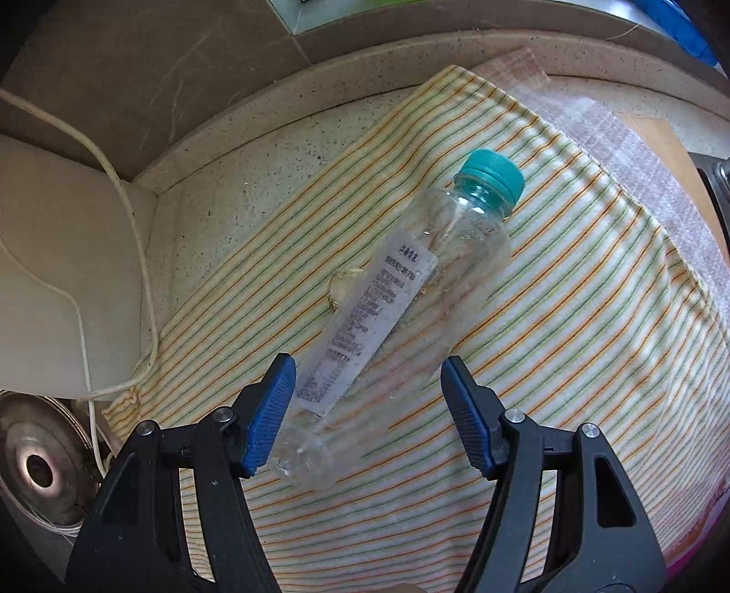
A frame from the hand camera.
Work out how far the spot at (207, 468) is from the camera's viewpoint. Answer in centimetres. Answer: 5.1
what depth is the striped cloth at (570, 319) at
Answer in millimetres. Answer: 123
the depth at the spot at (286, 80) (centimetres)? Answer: 20.2
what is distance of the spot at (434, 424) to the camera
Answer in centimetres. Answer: 14.6
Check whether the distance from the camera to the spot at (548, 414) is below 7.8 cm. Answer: no
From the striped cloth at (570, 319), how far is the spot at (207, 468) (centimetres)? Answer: 16.8
